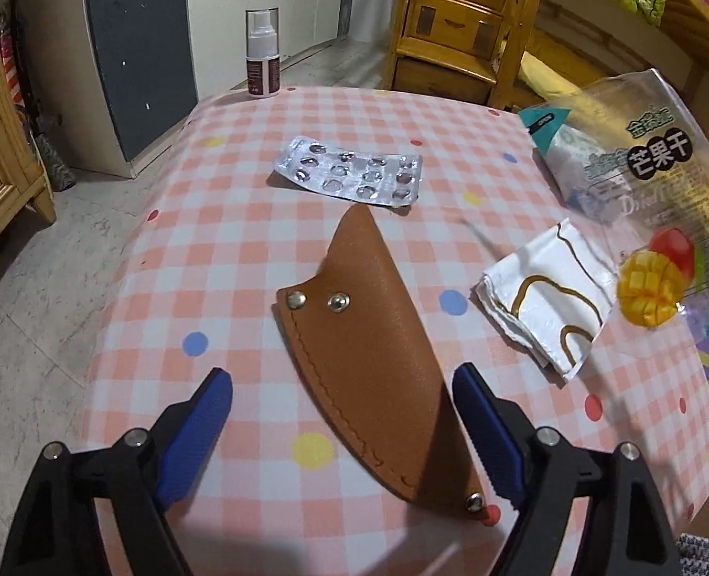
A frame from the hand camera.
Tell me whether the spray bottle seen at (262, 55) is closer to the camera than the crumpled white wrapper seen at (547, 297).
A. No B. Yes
A
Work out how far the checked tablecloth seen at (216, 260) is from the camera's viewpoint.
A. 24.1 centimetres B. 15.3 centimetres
B
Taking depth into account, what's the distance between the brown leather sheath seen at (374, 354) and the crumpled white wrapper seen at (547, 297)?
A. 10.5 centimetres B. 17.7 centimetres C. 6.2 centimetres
A
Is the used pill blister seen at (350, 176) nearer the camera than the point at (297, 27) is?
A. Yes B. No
A
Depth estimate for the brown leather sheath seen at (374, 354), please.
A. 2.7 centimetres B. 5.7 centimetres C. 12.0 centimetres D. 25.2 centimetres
C
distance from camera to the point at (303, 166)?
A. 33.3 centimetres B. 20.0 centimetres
B
